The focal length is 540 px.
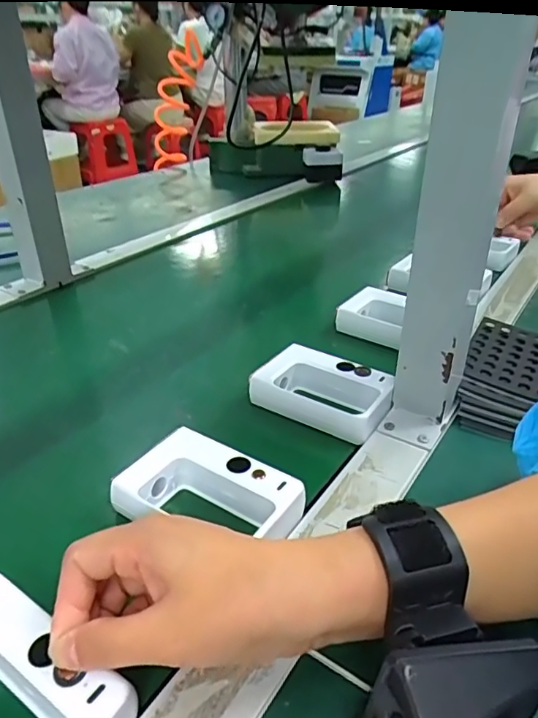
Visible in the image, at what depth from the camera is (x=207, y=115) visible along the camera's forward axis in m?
0.88

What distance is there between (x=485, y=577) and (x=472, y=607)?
0.01 metres

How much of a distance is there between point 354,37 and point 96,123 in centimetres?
95.8

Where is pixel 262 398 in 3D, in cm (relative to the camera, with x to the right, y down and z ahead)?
(-0.5, 2.9, 39.9)

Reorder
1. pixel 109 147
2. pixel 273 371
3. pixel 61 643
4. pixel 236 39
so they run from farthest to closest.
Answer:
pixel 109 147, pixel 236 39, pixel 273 371, pixel 61 643

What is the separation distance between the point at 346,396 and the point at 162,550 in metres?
0.23

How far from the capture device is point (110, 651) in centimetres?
20.6

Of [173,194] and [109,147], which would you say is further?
[109,147]

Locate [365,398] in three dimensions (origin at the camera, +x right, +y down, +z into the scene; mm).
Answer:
(72, 30, 398)

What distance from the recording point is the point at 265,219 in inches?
37.74

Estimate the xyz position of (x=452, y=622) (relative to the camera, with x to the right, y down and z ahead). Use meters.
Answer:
(0.071, 0.103, 0.209)

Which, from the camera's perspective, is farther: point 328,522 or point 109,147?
point 109,147

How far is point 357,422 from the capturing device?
0.36 m

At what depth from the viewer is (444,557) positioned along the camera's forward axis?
0.697ft

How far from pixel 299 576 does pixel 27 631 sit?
0.402ft

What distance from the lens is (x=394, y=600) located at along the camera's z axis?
0.684 feet

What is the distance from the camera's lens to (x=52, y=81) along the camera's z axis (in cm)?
188.1

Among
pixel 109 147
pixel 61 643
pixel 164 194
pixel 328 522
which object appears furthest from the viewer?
pixel 109 147

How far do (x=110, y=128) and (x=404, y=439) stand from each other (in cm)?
201.0

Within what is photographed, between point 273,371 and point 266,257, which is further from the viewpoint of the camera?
point 266,257

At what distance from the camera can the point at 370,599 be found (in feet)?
0.67

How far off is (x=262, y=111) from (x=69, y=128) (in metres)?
0.77

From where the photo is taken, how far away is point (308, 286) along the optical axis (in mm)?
1011
